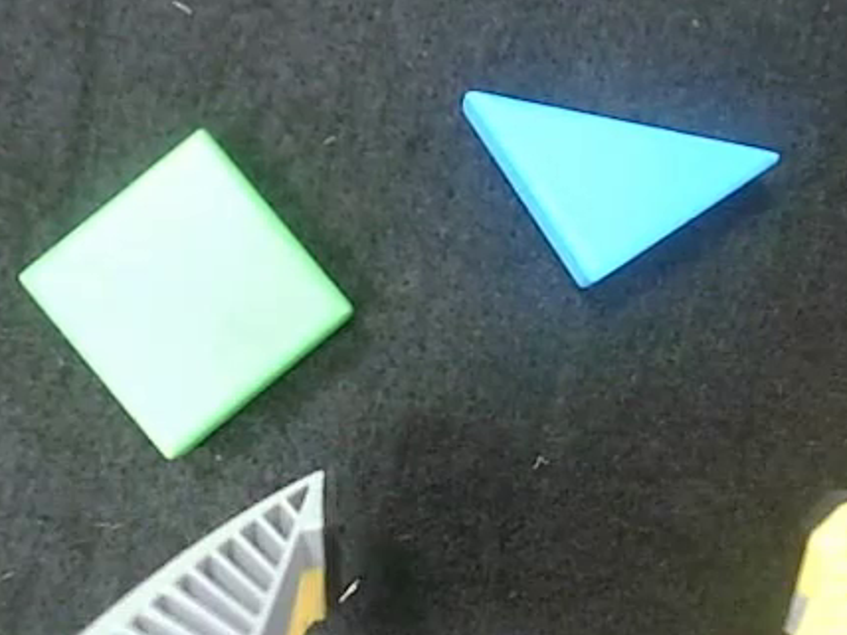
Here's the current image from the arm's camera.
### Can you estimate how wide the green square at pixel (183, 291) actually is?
1.4 inches

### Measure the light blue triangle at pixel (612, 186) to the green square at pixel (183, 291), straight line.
2.6 inches

